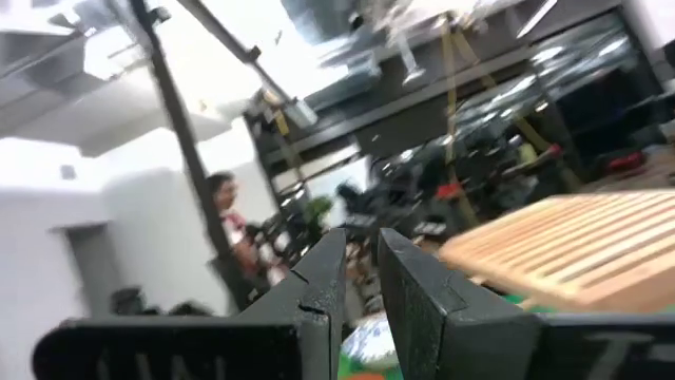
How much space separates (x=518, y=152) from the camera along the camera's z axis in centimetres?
407.1

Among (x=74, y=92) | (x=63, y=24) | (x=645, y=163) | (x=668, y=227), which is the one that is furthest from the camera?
(x=645, y=163)

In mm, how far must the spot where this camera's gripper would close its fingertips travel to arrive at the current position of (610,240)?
345

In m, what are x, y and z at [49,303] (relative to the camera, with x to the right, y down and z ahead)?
(-2.372, 0.944, 2.835)

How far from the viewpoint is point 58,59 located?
267.7cm

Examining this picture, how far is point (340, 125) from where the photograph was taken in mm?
4437

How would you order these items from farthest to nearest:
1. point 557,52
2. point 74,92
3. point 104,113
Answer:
point 557,52 > point 104,113 > point 74,92

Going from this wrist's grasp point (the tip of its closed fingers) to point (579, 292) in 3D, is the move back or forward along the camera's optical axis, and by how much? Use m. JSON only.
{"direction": "forward", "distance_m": 0.160}

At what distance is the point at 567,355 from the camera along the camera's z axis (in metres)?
0.036

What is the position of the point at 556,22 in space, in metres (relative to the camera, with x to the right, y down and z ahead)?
(2.751, -2.072, 4.231)

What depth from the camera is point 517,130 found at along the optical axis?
4.124m

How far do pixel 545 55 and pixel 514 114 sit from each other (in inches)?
33.39

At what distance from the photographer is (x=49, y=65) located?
269.3 centimetres

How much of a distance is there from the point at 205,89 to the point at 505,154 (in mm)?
3469

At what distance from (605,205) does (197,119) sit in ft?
13.118

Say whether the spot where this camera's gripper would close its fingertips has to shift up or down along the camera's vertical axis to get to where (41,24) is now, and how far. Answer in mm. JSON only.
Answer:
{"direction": "up", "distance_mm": 1179}

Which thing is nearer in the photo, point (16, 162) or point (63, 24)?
point (63, 24)

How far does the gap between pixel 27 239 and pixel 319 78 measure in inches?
127.57

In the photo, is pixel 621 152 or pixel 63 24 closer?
pixel 63 24

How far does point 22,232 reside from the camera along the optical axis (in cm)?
286.2

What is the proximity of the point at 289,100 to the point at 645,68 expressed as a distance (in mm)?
4053

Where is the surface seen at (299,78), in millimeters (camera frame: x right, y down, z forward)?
(-415, -1295, 4017)

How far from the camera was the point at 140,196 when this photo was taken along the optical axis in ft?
11.624

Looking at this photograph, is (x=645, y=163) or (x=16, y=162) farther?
(x=645, y=163)

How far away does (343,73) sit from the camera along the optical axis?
4.242 m

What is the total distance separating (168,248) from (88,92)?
5.245ft

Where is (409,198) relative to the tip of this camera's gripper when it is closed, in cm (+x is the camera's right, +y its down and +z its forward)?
(13.2, -0.1, 54.5)
